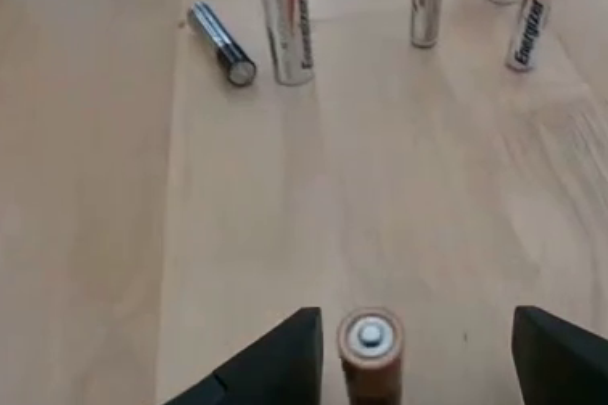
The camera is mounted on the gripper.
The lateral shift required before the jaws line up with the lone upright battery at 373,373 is 1.0 cm left.
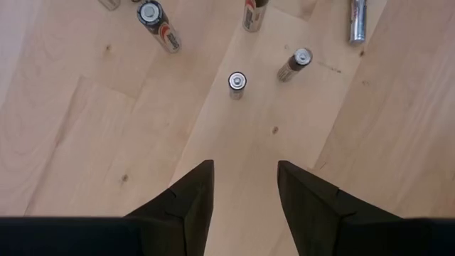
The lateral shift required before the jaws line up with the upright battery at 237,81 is 0.6 cm left.
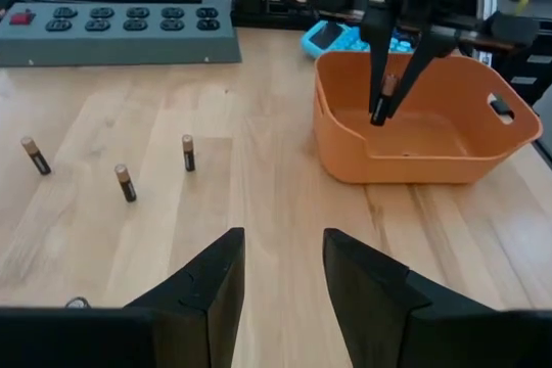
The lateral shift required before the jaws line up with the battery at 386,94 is 11.0 cm right.
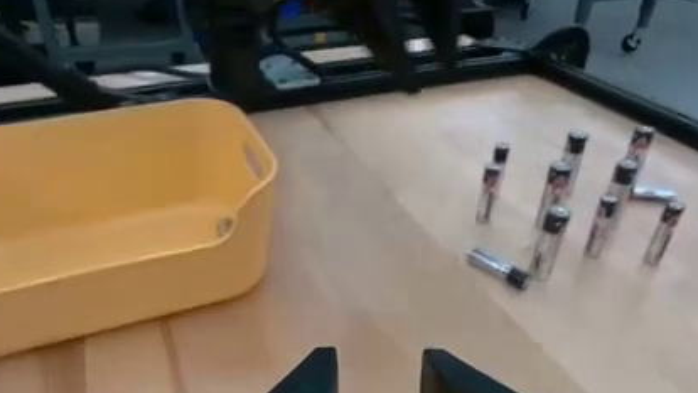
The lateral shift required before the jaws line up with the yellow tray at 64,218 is 19.9 cm left.
